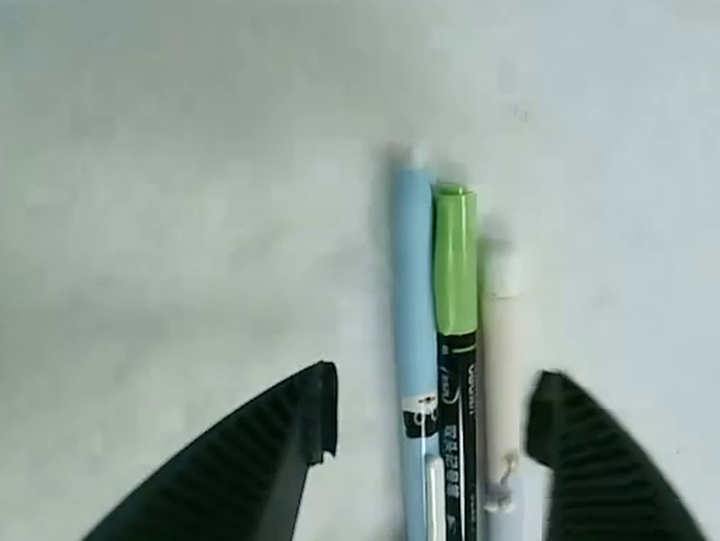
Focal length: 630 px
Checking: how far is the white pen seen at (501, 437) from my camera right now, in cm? 19.5 centimetres
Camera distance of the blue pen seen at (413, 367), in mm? 180 millimetres
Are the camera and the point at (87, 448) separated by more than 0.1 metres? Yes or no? Yes
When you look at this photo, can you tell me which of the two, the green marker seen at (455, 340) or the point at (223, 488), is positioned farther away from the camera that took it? The green marker seen at (455, 340)
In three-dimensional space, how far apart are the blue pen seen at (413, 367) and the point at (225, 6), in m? 0.108 metres
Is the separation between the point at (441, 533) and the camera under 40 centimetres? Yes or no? Yes
